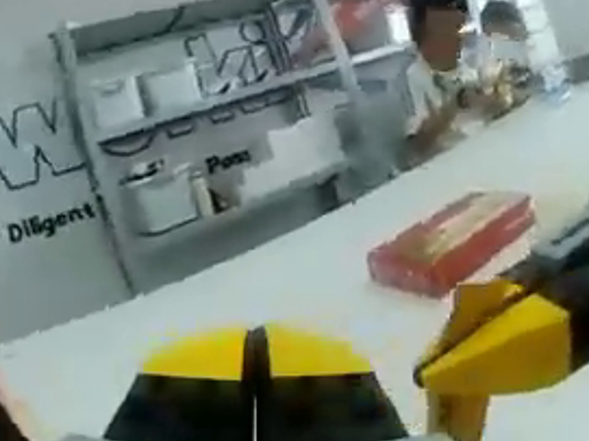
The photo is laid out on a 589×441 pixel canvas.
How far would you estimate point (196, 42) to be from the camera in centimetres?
282.5

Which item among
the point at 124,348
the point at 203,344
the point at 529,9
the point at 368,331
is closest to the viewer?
the point at 203,344

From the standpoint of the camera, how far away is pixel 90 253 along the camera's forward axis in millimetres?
2534

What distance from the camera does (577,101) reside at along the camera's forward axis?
1.414 m

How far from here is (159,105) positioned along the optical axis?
2.206 m

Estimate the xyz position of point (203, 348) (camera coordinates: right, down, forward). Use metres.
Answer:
(-0.021, 0.031, 0.104)

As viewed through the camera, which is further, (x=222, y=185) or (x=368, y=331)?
(x=222, y=185)

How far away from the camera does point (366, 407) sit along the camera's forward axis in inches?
3.34

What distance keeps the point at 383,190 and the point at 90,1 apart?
230.0cm

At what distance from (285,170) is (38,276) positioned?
1577 millimetres

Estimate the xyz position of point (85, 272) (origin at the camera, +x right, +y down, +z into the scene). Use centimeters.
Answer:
(-121.6, 35.5, 252.3)

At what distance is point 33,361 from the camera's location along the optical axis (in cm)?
74.6

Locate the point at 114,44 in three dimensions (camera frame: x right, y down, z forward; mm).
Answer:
(-1094, -1025, 2462)

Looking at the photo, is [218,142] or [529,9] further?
[529,9]

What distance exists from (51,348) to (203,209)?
57.97 inches

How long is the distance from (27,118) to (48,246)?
76.2cm

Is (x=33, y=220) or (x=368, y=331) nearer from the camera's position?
(x=368, y=331)

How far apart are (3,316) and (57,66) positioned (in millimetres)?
1546

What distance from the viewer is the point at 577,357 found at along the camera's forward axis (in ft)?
0.411

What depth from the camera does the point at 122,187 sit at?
7.318 ft

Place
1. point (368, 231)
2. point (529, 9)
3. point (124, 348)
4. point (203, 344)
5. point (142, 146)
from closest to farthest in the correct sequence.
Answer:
point (203, 344)
point (124, 348)
point (368, 231)
point (142, 146)
point (529, 9)

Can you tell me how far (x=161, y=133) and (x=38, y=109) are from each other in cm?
79.0

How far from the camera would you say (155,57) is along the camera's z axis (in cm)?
268.2
